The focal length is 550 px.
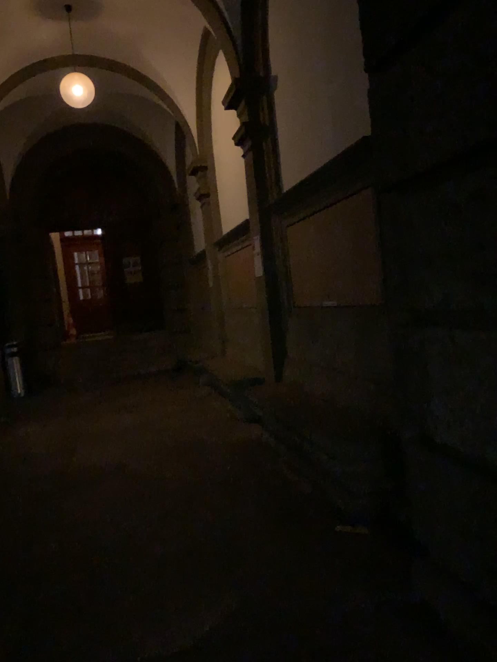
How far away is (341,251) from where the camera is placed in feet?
13.4

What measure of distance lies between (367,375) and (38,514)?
8.21ft

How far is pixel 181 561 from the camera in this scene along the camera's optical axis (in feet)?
9.86

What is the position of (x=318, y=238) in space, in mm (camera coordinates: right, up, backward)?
(572, 692, -4457)

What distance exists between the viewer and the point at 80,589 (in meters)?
2.81

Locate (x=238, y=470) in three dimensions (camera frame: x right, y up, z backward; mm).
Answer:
(-74, -1183, -4453)

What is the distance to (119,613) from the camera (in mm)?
2561

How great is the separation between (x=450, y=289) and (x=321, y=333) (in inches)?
103

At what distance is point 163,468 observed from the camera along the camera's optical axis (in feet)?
15.4

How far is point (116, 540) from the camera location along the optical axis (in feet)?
11.0

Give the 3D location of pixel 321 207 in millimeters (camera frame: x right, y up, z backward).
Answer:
(578, 919, -4348)

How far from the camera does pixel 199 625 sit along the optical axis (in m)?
2.40

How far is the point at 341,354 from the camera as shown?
422 centimetres

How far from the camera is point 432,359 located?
213 cm
